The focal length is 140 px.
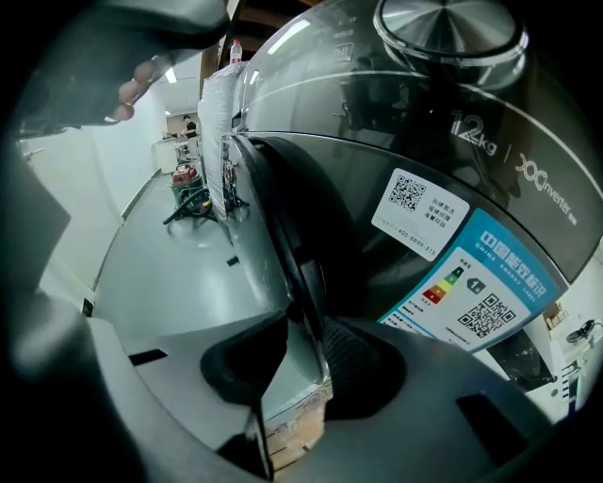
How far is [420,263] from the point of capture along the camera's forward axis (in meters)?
0.060

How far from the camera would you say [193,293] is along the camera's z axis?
0.686 metres

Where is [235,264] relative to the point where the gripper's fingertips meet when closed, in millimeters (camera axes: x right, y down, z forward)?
(-442, 86, 761)

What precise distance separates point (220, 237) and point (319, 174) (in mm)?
1161

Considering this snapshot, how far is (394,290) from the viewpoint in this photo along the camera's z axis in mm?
77

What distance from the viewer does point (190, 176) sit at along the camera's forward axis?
102.8 cm

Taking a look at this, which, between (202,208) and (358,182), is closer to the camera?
(358,182)

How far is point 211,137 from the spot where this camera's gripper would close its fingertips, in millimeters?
903

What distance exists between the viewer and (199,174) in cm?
111.5

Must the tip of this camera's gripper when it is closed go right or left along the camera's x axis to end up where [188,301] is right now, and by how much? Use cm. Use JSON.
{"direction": "left", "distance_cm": 65.0}

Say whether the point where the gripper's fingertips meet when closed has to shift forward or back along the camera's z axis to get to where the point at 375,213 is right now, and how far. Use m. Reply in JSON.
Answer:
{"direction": "back", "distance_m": 0.033}

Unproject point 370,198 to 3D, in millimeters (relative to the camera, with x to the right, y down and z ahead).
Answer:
(37, -25, 73)

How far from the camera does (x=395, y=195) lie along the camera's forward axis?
0.202ft

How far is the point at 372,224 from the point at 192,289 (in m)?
0.988

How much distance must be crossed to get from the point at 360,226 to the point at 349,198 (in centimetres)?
1.9

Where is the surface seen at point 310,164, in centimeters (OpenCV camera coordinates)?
(0.5, -5.8, 9.8)

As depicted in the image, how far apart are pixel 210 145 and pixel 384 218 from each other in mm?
927

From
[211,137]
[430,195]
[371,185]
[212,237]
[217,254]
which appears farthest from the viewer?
[212,237]

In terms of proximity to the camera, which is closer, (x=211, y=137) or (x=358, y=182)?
(x=358, y=182)

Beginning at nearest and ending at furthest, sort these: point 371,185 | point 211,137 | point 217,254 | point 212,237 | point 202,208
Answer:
1. point 371,185
2. point 211,137
3. point 217,254
4. point 212,237
5. point 202,208

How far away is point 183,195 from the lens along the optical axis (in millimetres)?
983

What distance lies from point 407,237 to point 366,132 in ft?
0.191

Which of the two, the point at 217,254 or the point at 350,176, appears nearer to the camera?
the point at 350,176

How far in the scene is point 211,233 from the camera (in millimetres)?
1057

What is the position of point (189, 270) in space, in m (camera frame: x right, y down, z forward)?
(-0.759, 0.180, 0.791)

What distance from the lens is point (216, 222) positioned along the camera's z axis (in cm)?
116.5

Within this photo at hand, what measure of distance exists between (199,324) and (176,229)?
951 millimetres
